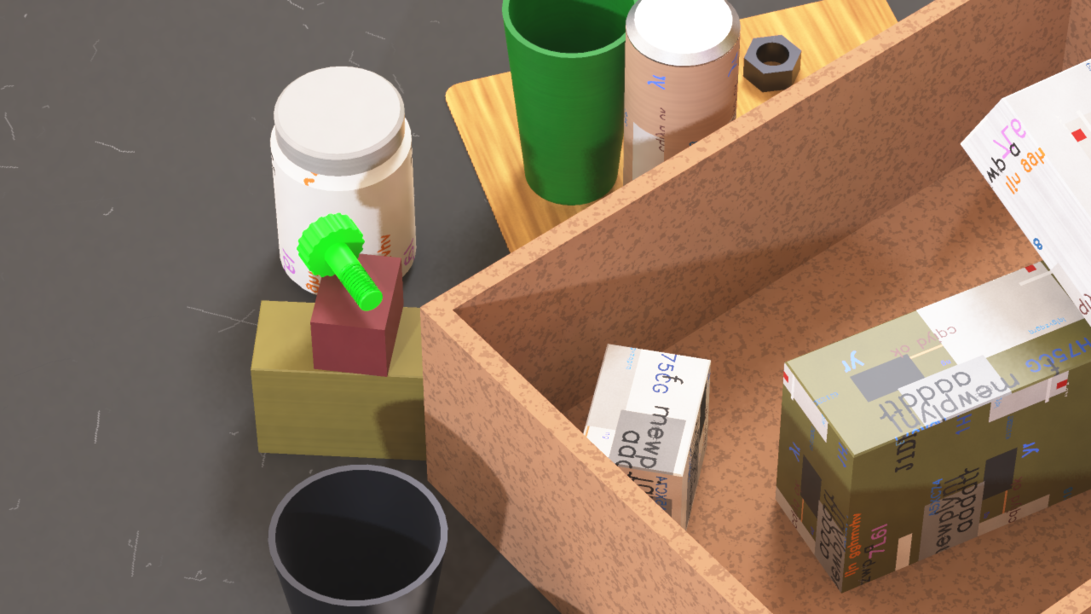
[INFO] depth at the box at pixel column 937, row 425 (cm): 162
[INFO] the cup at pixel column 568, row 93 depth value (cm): 177
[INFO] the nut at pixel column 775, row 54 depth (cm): 190
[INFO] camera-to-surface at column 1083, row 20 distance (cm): 183
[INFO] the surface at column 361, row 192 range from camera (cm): 174
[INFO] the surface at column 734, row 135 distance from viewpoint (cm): 170
